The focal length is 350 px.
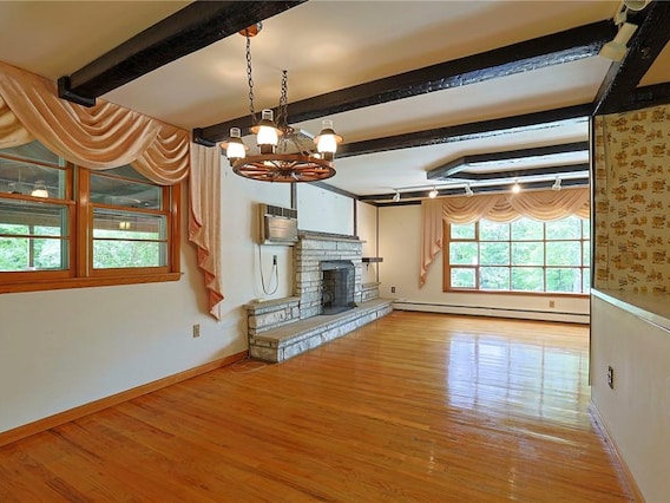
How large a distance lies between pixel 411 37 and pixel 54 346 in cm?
324

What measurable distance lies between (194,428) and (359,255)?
475 cm

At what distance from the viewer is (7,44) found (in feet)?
6.83

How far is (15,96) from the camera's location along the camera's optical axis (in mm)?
2279

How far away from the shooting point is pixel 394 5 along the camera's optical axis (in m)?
1.76

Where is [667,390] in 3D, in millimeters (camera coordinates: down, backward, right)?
(585, -1514, 1400)

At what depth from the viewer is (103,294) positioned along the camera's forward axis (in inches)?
113

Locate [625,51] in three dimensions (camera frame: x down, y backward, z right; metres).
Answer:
(-1.10, -1.97, 1.59)

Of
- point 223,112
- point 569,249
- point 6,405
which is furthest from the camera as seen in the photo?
point 569,249

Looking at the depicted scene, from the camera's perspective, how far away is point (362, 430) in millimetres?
2517

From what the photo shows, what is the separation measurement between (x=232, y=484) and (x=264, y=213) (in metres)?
3.13

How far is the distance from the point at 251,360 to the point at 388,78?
3292 millimetres

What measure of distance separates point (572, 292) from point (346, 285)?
402 cm

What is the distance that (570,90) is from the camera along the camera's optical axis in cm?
275

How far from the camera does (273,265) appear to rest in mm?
4758

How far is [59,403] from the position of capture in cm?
259

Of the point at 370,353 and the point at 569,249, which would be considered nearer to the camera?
the point at 370,353

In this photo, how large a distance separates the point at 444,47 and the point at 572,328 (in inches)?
222

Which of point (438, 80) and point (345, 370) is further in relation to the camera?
point (345, 370)

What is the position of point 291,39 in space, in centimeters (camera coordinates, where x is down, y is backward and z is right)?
(-124, -205, -25)

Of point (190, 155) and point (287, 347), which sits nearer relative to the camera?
point (190, 155)

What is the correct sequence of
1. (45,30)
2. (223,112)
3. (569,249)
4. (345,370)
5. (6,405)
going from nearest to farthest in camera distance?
(45,30), (6,405), (223,112), (345,370), (569,249)

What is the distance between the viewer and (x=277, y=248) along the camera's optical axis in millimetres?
4868
